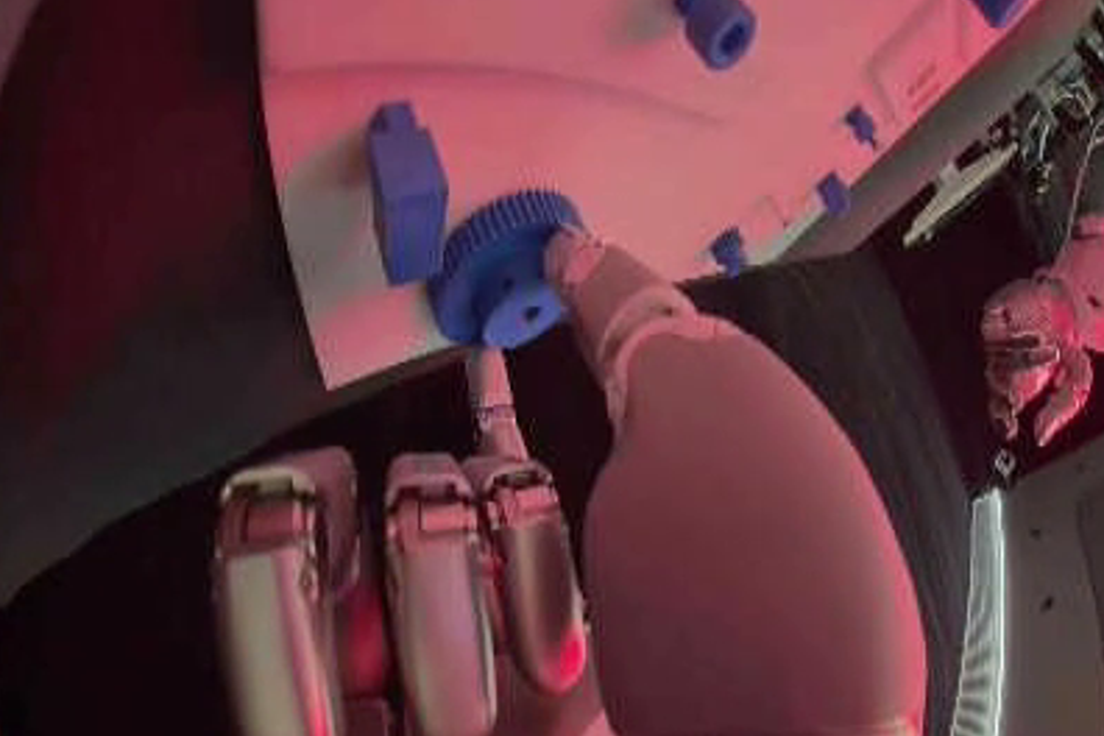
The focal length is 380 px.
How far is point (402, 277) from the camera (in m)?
0.072
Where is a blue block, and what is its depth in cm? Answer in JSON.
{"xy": [408, 174], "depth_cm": 5.9}
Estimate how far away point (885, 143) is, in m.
0.218
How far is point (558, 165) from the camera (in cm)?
10.7
